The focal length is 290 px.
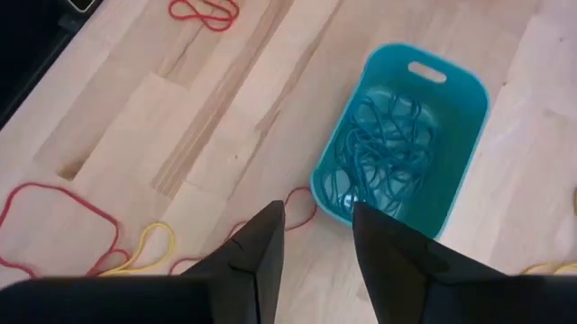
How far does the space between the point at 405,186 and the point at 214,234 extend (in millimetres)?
181

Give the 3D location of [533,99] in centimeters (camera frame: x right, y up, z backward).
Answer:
(24.9, 6.7, -29.5)

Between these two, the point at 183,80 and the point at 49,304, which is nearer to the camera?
the point at 49,304

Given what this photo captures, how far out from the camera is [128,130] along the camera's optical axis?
11.23 inches

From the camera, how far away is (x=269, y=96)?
0.293 meters

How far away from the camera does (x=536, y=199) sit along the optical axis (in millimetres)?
274

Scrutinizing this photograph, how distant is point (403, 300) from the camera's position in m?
0.070

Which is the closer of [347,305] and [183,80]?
[347,305]

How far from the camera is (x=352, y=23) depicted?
311 mm

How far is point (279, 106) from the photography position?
0.955ft

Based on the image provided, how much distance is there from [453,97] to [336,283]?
19.3cm

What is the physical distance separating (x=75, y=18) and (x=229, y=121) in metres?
0.202

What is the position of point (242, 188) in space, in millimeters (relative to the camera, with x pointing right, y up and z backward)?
(-43, -22, -275)

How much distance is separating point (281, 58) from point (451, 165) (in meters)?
0.189

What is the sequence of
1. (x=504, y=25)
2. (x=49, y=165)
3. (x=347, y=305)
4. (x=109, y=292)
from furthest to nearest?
(x=504, y=25)
(x=49, y=165)
(x=347, y=305)
(x=109, y=292)

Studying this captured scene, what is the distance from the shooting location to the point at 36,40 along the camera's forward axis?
0.303 m

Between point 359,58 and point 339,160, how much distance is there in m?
0.114

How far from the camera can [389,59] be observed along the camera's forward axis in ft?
0.824

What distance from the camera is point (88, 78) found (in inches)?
11.66

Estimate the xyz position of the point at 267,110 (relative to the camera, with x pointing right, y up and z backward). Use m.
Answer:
(-0.021, 0.054, -0.290)

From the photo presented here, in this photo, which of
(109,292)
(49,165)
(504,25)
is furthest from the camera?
(504,25)

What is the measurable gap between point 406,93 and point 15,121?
0.384 metres

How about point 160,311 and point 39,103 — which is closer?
point 160,311
